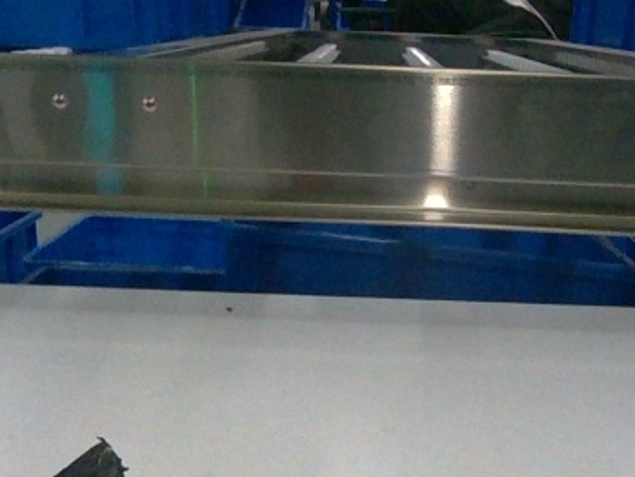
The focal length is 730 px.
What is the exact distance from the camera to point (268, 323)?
524 millimetres

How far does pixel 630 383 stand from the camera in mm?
462

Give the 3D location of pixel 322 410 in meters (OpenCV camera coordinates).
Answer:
(0.004, 0.104, 0.437)

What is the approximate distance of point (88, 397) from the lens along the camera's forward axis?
1.470 ft

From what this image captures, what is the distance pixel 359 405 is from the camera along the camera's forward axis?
0.441 m

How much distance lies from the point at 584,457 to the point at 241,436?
0.645 ft

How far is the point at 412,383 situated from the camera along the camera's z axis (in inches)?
18.14

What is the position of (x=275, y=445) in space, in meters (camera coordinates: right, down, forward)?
(-0.024, 0.117, 0.408)

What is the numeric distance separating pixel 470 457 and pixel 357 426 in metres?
0.068

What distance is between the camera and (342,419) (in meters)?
0.428

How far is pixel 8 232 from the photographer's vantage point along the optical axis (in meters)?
1.431

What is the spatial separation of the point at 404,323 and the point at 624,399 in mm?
158

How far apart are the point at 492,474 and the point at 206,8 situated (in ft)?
3.141

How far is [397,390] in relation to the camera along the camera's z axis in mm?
455

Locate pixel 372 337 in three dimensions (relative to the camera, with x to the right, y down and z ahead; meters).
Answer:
(0.038, 0.070, 0.507)

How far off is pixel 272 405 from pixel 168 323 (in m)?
0.121

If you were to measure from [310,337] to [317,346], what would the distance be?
0.012 metres

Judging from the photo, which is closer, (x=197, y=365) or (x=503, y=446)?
(x=503, y=446)

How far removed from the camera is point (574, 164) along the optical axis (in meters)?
0.464

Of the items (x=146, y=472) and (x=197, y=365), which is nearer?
(x=146, y=472)

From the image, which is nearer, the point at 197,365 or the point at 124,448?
the point at 124,448
